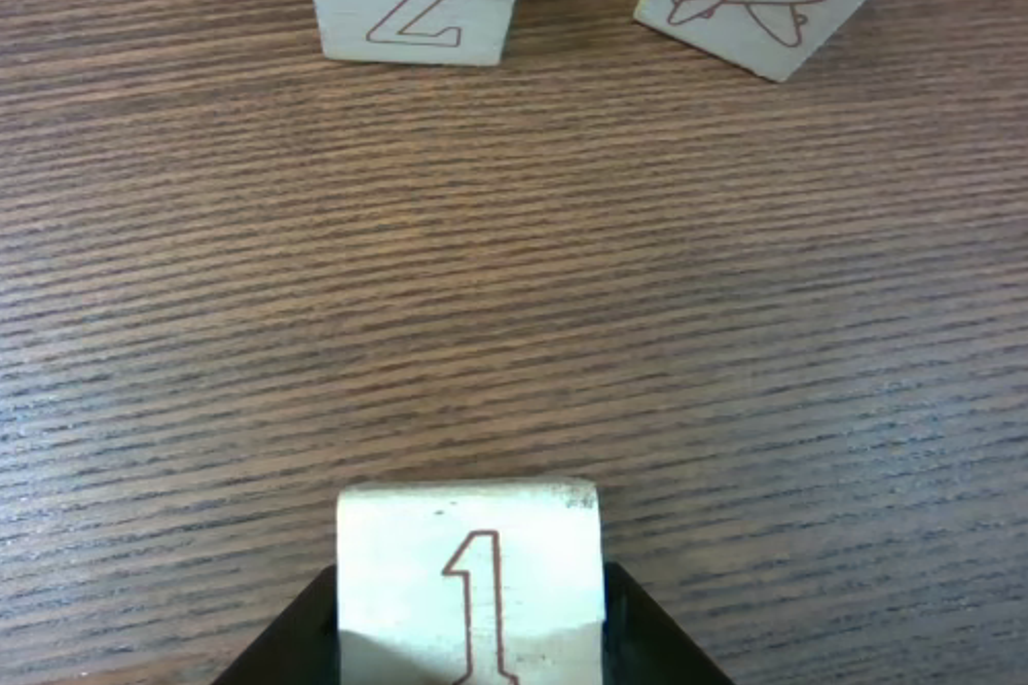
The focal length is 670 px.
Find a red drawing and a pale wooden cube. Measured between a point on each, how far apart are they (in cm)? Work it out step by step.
Red drawing: at (786, 27), depth ≈ 11.0 cm
Pale wooden cube: at (401, 27), depth ≈ 10.6 cm
Gap across the image ≈ 6.3 cm
Depth gap = 11.0 − 10.6 = 0.4 cm
Straight-line distance = √(gap across the image² + depth gap²) = √(6.3² + 0.4²) = 6.3 cm
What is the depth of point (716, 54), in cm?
12.2
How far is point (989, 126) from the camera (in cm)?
12.7
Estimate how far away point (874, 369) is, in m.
0.118
